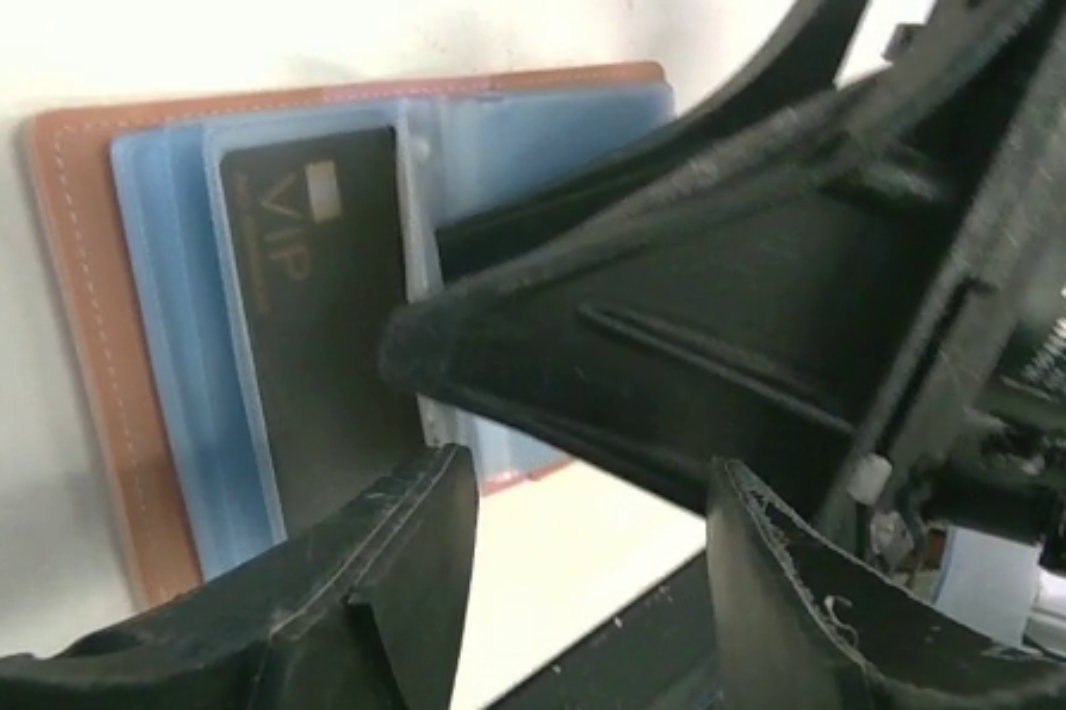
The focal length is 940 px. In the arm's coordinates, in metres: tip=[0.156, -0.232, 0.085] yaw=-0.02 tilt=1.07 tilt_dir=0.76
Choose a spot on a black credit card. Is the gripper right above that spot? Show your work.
Black credit card: at (313, 208)
Spot straight below the gripper: (315, 386)
Gap right in the picture: about 0.002 m
Gap up in the picture: about 0.036 m
Picture right, in the arm's axes = (cos(yaw), sin(yaw)) = (cos(-0.02), sin(-0.02)) = (1.000, -0.020)
Picture up, in the arm's axes = (-sin(yaw), cos(yaw)) = (0.020, 1.000)
Move = gap right * picture right + gap up * picture up = 0.002 * (1.000, -0.020) + 0.036 * (0.020, 1.000) = (0.003, 0.036) m
Target = tip + move = (0.156, -0.232) + (0.003, 0.036) = (0.159, -0.196) m
Length of the move = sqrt(0.003^2 + 0.036^2) = 0.036 m
Lined up (within 0.02 m)? 0.036 >= 0.02, so no
